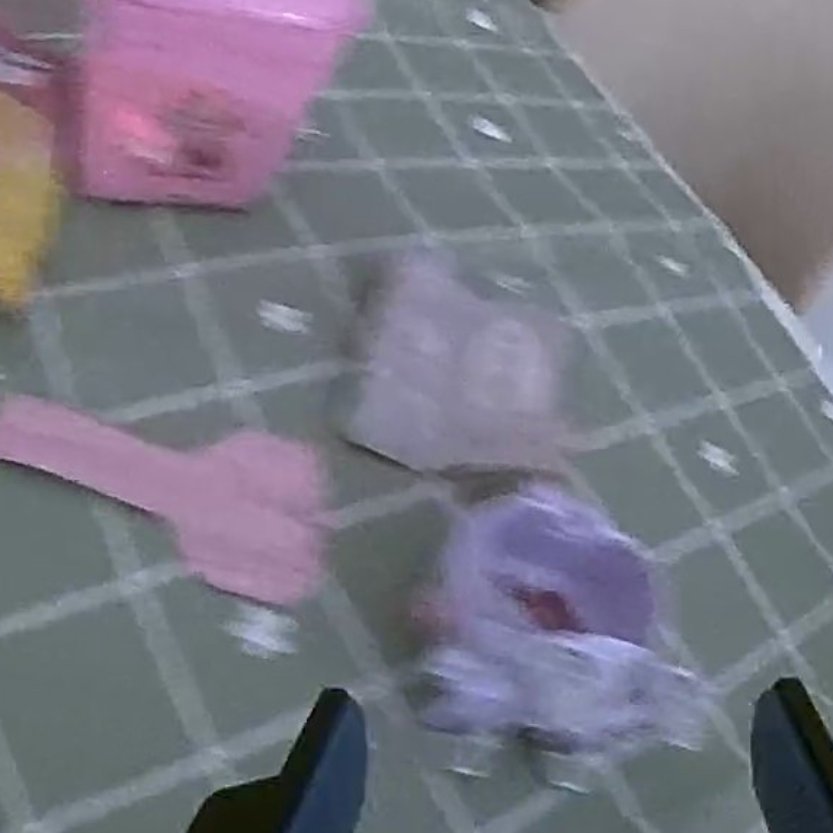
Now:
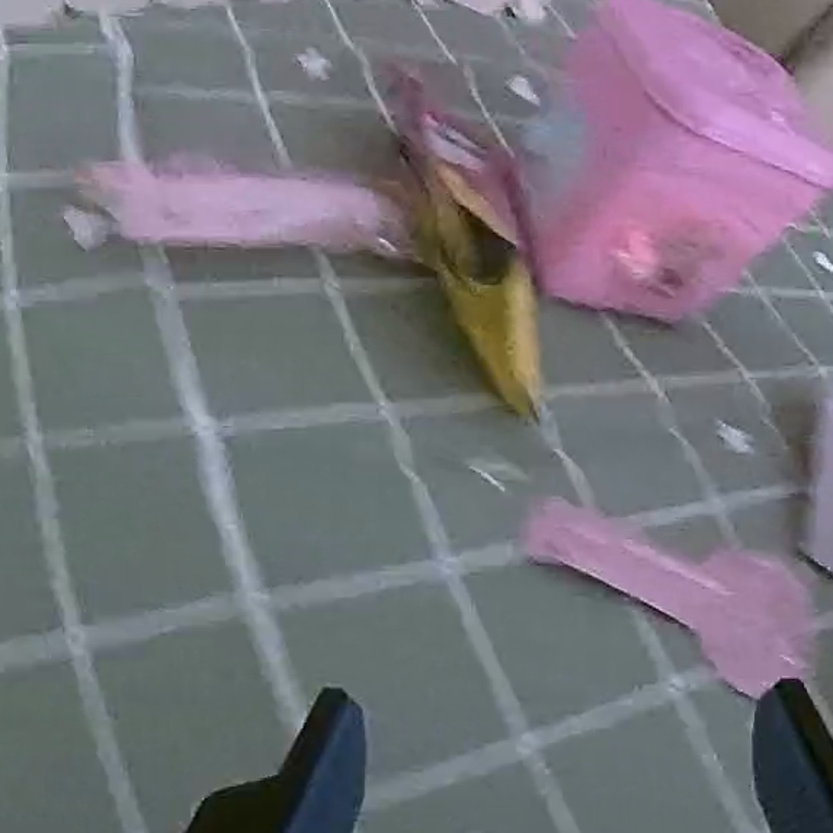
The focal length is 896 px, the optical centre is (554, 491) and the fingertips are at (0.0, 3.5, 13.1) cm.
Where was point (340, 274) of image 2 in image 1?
out of view
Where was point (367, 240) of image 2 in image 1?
out of view
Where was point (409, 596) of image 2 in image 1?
out of view
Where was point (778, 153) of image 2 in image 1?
[237, 3]
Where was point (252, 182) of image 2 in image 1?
out of view
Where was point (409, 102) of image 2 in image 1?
out of view
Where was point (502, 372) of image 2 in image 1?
out of view
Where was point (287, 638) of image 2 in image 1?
out of view
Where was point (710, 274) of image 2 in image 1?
[247, 148]
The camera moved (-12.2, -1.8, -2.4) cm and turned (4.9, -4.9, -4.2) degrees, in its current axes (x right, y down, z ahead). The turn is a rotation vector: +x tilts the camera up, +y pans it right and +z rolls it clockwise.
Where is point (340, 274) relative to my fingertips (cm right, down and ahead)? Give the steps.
Same point in image 1: out of view, so can't triangulate
Depth by eye ≈ 25.5 cm
Right of the camera ≈ -6.3 cm
Down from the camera ≈ -6.4 cm
From the fingertips = (right, down, depth) - fingertips = (-6.3, -6.4, 25.5) - (0.0, 3.5, 13.1) = (-6.3, -9.9, 12.4) cm
Is that point where the fingertips would close? no
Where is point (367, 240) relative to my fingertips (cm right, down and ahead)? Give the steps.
Same point in image 1: out of view, so can't triangulate
Depth by eye ≈ 25.4 cm
Right of the camera ≈ -5.5 cm
Down from the camera ≈ -7.4 cm
From the fingertips = (right, down, depth) - fingertips = (-5.5, -7.4, 25.4) - (0.0, 3.5, 13.1) = (-5.5, -10.9, 12.3) cm
Is that point where the fingertips would close? no
